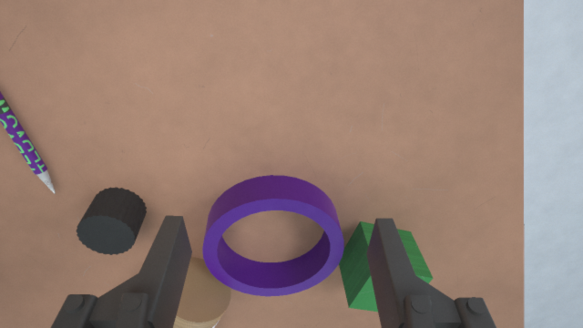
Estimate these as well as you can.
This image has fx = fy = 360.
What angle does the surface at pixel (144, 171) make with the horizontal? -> Roughly 0 degrees.
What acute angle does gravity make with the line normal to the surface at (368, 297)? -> Roughly 0 degrees.
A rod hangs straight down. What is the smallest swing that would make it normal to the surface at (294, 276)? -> Roughly 90 degrees.
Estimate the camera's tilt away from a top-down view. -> Roughly 35 degrees.
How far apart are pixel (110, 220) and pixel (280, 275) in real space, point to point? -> Roughly 12.6 centimeters.
